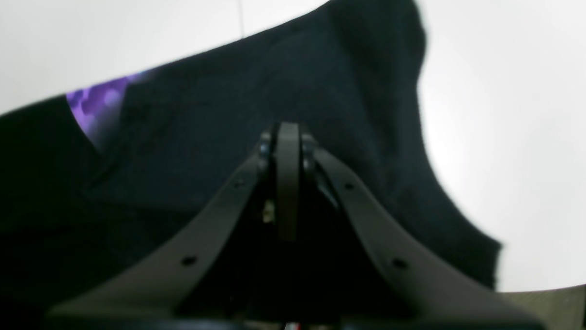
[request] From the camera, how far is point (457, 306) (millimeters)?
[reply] about 47 mm
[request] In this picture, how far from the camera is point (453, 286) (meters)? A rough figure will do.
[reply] about 0.05 m
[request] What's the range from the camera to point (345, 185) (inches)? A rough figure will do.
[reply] about 3 in
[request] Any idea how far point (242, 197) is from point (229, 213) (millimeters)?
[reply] about 8 mm
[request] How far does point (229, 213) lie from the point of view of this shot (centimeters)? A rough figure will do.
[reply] about 7 cm
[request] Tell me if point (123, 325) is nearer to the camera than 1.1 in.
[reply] no
